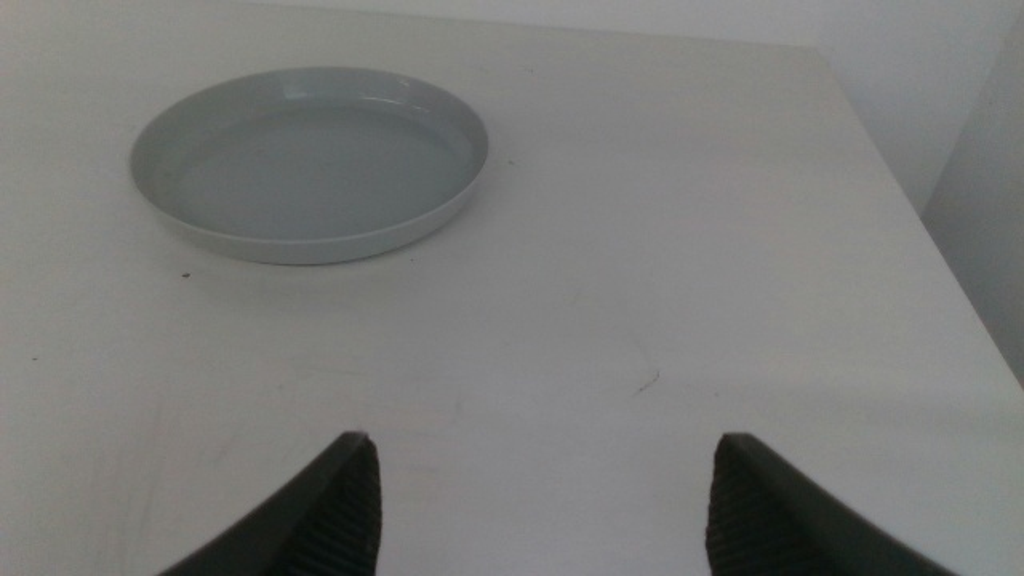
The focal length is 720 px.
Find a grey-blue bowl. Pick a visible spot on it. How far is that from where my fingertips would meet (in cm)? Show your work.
Where the fingertips would meet: pixel (552, 479), depth: about 11.9 cm
Grey-blue bowl: pixel (308, 160), depth: about 41.2 cm
Ahead = object depth - fingertip depth = 41.2 - 11.9 = 29.3 cm
Right of the fingertips: about -12.3 cm
Down from the fingertips: about -10.3 cm
Distance = sqrt(ahead^2 + right^2 + down^2) = sqrt(29.3^2 + (-12.3)^2 + (-10.3)^2) = 33.4 cm
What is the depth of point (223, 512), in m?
0.247
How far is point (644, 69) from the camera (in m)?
0.543
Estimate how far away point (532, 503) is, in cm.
25.8
